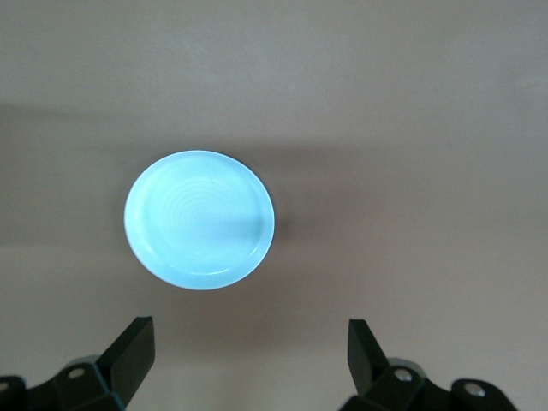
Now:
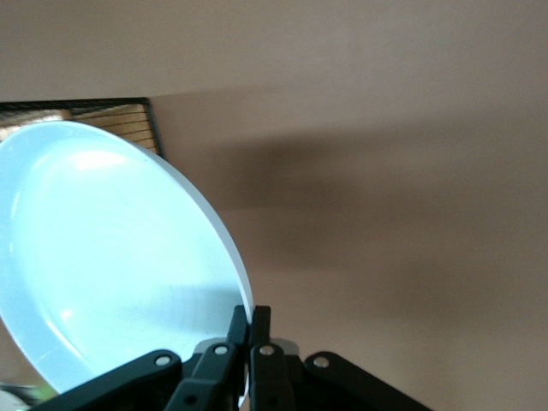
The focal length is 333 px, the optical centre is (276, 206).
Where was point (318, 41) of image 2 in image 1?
[112, 80]
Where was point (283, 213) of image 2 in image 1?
[65, 259]
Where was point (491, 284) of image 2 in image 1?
[274, 336]
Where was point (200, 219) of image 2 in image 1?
moved
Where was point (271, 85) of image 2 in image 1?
[54, 114]
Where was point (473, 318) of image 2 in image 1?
[259, 368]
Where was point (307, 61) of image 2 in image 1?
[99, 98]
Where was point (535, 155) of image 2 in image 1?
[309, 223]
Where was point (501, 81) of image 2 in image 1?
[283, 155]
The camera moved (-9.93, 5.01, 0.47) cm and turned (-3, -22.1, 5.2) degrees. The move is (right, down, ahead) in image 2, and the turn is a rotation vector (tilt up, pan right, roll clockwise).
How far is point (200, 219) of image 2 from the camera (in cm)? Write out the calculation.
In image 1: it moved, so can't triangulate
Depth by eye ≈ 15.1 cm
